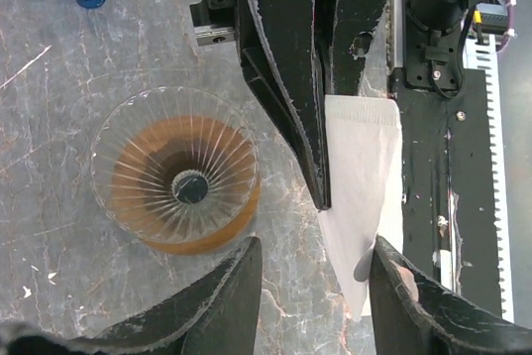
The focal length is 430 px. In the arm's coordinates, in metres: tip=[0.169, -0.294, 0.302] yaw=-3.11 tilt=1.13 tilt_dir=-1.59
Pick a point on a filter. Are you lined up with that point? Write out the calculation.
Filter: at (362, 191)
Spot straight below the gripper: (290, 282)
Error right in the picture: about 0.018 m
Error up in the picture: about 0.020 m
Picture right, in the arm's axes = (cos(yaw), sin(yaw)) = (cos(-3.11), sin(-3.11)) = (-1.000, -0.032)
Picture up, in the arm's axes = (-sin(yaw), cos(yaw)) = (0.032, -1.000)
Move = error right * picture right + error up * picture up = 0.018 * (-1.000, -0.032) + 0.020 * (0.032, -1.000) = (-0.017, -0.021) m
Goal = tip + move = (0.169, -0.294) + (-0.017, -0.021) = (0.152, -0.315) m
Distance to move = sqrt((-0.017)^2 + (-0.021)^2) = 0.027 m
Lined up (within 0.02 m)? 0.027 >= 0.02, so no
